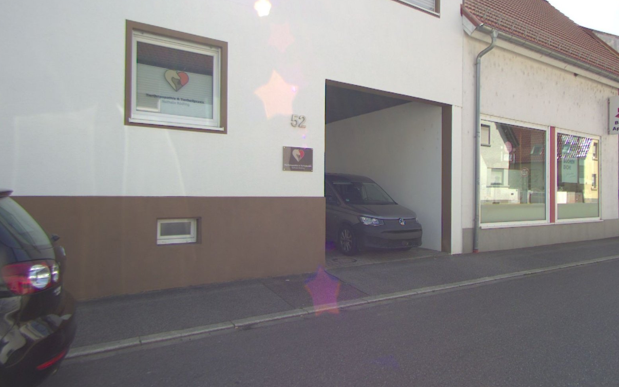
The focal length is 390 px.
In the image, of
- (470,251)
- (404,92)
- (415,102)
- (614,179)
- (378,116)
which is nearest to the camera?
(404,92)

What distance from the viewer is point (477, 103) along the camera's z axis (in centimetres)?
963

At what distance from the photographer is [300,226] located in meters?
6.80

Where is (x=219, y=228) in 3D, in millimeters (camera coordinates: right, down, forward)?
(-1397, 524, 6087)

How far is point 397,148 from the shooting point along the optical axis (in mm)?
10467

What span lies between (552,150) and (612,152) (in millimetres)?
4200

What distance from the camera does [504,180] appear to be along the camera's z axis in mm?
11395

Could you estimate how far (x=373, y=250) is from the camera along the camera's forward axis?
867 cm

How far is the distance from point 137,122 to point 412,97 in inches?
233

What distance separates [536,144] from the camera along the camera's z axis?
11.6 m

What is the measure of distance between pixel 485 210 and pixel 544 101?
3951mm

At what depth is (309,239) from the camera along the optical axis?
22.8ft

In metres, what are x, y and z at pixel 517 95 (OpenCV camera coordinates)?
(5.66, -2.57, 10.50)

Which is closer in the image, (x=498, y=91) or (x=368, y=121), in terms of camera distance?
(x=498, y=91)

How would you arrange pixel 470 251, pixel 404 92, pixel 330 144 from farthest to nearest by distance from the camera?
1. pixel 330 144
2. pixel 470 251
3. pixel 404 92

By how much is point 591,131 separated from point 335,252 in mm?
10359

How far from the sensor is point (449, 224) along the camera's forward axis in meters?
9.09

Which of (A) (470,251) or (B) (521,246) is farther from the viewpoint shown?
(B) (521,246)

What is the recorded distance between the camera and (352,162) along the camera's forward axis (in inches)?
482

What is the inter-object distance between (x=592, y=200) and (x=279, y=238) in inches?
470

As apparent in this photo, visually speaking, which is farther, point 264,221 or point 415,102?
point 415,102

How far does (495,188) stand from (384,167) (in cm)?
305

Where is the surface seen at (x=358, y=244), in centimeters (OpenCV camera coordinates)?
(106, 106, 846)
